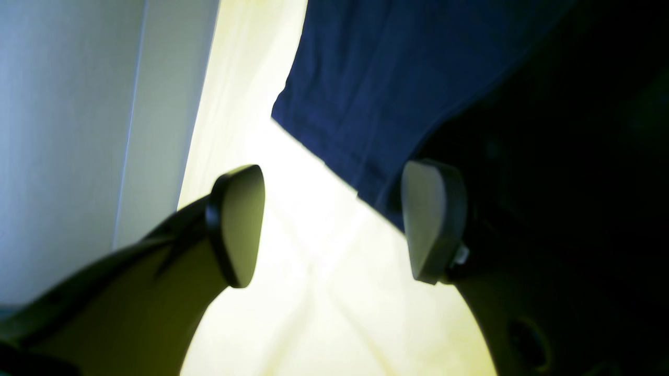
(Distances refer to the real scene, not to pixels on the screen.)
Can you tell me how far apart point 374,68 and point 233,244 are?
152 millimetres

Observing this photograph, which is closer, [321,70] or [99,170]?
[321,70]

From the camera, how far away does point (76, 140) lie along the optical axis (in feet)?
1.456

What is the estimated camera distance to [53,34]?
14.57 inches

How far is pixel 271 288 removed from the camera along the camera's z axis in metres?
0.305

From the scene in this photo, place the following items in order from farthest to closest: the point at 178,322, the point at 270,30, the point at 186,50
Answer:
the point at 186,50 → the point at 270,30 → the point at 178,322

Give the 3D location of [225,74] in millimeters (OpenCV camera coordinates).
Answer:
(-171, -174, 421)

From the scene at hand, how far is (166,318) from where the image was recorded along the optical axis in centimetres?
6.6

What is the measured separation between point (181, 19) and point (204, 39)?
0.042m

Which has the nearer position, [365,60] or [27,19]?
[365,60]

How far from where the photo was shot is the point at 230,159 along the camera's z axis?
0.404 m

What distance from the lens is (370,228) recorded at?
19.4 cm

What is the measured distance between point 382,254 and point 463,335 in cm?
6.4

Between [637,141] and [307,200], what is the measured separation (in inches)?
8.11

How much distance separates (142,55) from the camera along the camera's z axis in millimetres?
439

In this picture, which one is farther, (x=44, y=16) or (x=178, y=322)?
(x=44, y=16)

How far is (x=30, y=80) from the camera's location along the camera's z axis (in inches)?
14.96

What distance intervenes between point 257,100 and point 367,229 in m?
0.223

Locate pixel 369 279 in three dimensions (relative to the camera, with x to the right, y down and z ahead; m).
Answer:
(0.020, 0.061, 0.195)

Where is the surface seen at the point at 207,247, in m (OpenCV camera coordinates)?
(-0.036, 0.016, 0.078)

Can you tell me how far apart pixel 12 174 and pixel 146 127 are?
0.195m

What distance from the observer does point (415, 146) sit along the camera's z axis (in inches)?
6.49

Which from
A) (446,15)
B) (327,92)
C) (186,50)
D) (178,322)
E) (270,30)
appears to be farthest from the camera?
(186,50)
